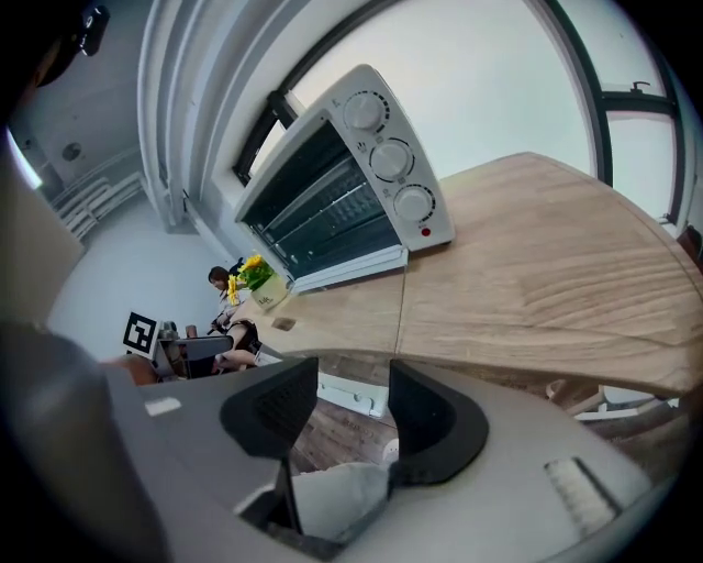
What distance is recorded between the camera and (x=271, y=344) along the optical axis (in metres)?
0.320

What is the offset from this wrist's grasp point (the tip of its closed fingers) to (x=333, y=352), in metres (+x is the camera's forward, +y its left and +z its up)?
(0.109, 0.022, -0.050)

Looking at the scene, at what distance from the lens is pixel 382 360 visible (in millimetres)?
173

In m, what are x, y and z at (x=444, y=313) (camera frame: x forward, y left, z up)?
(0.163, -0.097, -0.039)

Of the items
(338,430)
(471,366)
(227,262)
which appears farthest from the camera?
(227,262)

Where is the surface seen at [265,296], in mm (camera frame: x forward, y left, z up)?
(471, 274, -57)

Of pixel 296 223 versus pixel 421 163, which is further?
pixel 296 223

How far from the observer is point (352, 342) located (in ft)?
0.686

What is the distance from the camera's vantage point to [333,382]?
175mm

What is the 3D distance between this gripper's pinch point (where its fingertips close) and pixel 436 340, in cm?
9.7

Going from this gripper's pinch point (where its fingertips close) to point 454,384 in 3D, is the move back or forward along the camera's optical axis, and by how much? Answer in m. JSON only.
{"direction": "back", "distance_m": 0.049}

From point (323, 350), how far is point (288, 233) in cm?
27.1

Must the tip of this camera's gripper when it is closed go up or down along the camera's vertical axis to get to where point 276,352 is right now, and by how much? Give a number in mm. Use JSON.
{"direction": "down", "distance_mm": 92}

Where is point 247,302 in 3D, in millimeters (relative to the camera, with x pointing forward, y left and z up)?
(772, 557, -132)

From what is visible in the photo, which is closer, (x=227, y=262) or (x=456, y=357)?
(x=456, y=357)

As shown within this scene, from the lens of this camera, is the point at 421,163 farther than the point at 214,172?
No

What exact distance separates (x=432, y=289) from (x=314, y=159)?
9.99 inches

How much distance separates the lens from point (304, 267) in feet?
1.468

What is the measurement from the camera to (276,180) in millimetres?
257

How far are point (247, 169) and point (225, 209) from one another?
18.77 inches

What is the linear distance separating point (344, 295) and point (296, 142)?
261mm

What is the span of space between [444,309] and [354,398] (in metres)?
0.134

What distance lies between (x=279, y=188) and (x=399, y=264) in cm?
25.8

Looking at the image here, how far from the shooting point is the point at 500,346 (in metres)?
0.105

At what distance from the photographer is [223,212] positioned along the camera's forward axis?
1464 mm

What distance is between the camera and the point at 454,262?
0.692ft

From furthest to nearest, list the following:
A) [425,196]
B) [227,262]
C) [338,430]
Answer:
[227,262], [338,430], [425,196]
